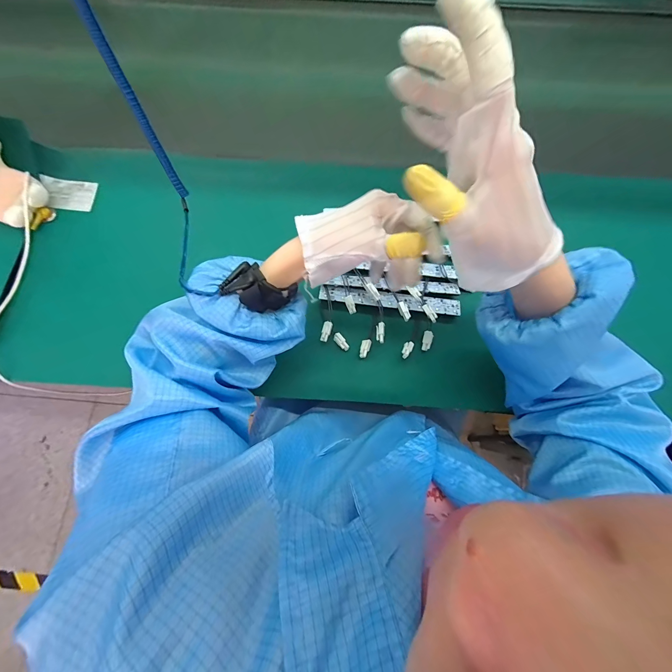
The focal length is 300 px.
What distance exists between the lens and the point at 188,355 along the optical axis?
284mm

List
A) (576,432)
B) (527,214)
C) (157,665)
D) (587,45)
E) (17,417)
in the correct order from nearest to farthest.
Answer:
(157,665) → (527,214) → (576,432) → (587,45) → (17,417)

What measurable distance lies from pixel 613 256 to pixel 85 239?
672 mm

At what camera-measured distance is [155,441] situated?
0.780 feet

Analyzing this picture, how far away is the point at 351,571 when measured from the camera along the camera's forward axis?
0.166 metres

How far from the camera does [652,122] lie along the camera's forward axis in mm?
591

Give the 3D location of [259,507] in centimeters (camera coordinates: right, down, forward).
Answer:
(-5.7, 12.8, 22.1)

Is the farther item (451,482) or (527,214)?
(451,482)

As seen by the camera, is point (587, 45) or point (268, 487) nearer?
point (268, 487)

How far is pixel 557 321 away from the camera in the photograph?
222mm

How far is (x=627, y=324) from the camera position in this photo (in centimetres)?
58.5

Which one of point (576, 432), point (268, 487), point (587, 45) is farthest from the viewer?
point (587, 45)

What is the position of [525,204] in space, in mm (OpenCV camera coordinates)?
(115, -79, 178)

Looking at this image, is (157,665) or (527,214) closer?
(157,665)

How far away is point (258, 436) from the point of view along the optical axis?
0.420m

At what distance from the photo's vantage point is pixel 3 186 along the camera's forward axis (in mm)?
410

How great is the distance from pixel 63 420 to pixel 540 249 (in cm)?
160.4

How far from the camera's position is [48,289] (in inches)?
17.70

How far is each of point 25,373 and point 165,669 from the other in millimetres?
479

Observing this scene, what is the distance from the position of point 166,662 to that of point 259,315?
0.221m

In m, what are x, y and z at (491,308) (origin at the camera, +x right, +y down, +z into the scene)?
(0.147, -0.026, 0.278)

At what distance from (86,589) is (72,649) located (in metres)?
0.023
